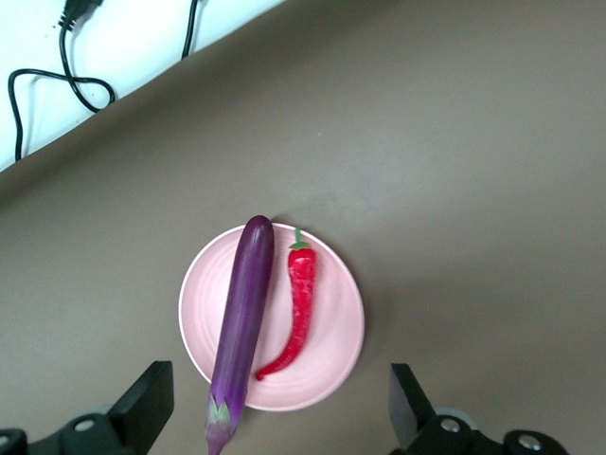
Question: Please find the distance between the plate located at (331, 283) and the gripper's fingertips.
Answer: 22 centimeters

Question: Gripper needs to go left or right to reach the purple eggplant?
Answer: left

Question: State the distance between the gripper fingertips and the red chili.
Answer: 20 centimeters

Question: Distance from the jaw tips to the purple eggplant along the approach axis?
Answer: 18 centimeters

